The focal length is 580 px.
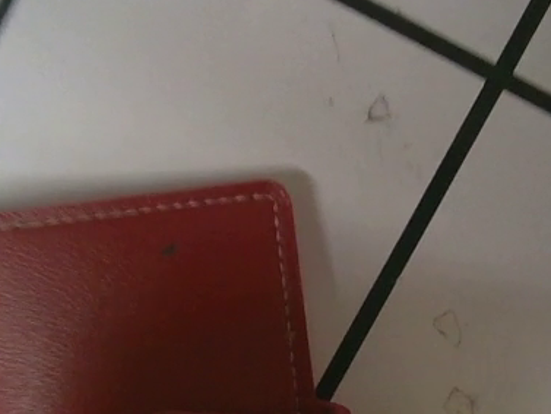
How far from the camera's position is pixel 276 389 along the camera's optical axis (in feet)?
0.355

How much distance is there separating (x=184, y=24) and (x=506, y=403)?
0.104 meters

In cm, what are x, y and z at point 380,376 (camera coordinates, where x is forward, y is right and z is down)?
(11.9, 2.2, 3.6)

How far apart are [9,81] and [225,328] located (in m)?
0.071

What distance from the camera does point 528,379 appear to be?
118mm

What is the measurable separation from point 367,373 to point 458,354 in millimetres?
19

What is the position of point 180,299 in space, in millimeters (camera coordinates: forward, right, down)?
(109, -18, 18)

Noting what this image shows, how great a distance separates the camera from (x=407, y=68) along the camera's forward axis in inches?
4.78

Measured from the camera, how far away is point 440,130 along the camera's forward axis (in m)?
0.121

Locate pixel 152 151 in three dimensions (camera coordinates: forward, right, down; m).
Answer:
(0.123, -0.026, -0.012)

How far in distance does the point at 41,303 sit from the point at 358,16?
0.283 ft

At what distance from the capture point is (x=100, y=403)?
0.356ft

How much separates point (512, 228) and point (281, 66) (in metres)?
0.058

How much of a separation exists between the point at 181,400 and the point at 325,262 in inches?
1.57

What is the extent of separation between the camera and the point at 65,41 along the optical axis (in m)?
0.124

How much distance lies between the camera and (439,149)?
121 millimetres

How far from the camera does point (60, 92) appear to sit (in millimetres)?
124

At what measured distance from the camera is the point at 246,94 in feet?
0.402
